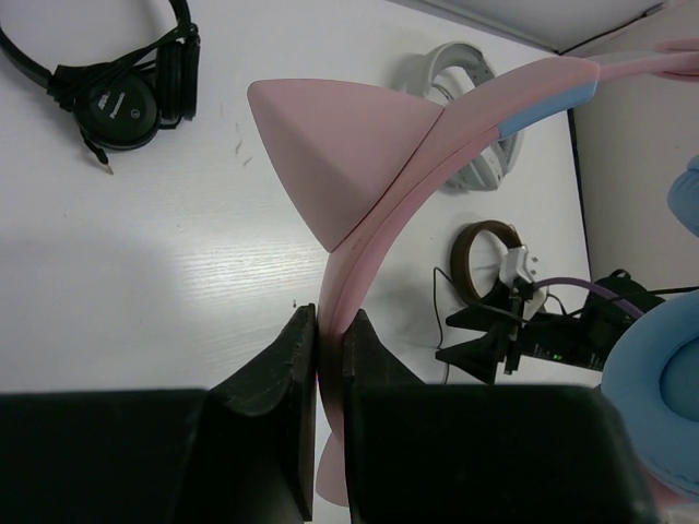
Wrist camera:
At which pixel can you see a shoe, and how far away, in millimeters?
I can't find the shoe in this picture.
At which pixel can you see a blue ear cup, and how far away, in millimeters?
(655, 404), 161 mm
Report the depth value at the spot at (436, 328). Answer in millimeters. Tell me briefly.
Approximately 605 mm.
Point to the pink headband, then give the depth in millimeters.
(371, 235), 106 mm
